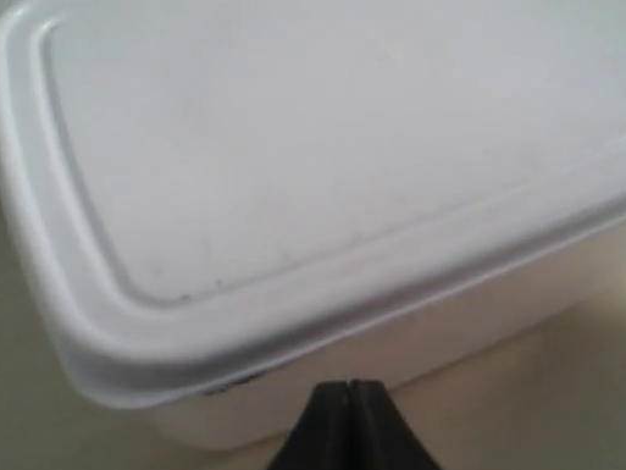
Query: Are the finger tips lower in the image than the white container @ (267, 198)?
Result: yes
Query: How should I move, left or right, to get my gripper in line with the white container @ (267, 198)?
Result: left
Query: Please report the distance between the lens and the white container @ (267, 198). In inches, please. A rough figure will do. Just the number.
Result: 5
